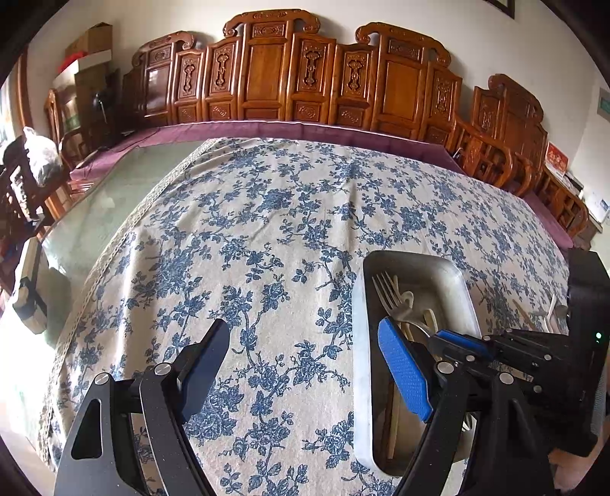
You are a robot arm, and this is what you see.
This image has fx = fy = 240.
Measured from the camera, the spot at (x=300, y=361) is 205 millimeters away.
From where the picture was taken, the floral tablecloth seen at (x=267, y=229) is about 321 millimeters away.
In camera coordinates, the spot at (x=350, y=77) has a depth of 892 millimeters.
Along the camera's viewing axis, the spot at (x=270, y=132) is 889 millimeters out.
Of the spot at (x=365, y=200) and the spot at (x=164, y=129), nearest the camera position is the spot at (x=365, y=200).
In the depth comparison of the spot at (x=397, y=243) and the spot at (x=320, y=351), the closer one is the spot at (x=320, y=351).
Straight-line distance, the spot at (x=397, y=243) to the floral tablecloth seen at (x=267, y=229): 186 millimeters.
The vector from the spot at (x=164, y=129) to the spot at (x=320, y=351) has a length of 1401 millimeters.
